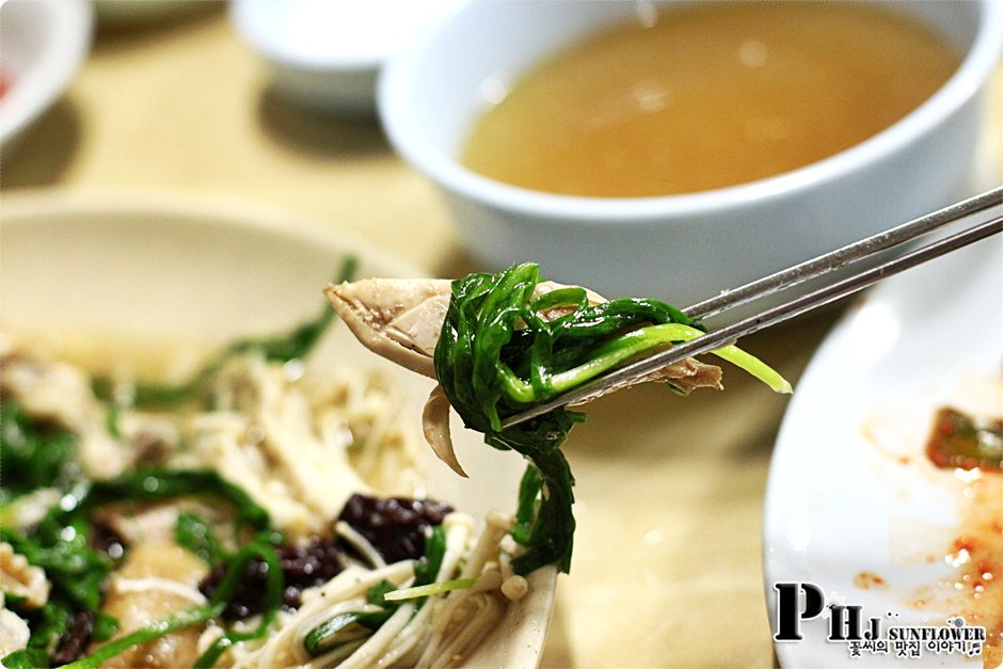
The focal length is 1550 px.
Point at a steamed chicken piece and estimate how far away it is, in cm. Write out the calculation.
Pixel: (417, 336)
Endpoints: (334, 307), (718, 387)
Apparent size = √((718 − 334)² + (387 − 307)²) = 392 px
Physical size ≈ 7.5 cm
Distance from the camera = focal length × physical size / apparent size = 1550 × 7.5 / 392 = 29.7 cm
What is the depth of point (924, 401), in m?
0.346
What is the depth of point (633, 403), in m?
0.390
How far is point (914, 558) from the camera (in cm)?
31.6
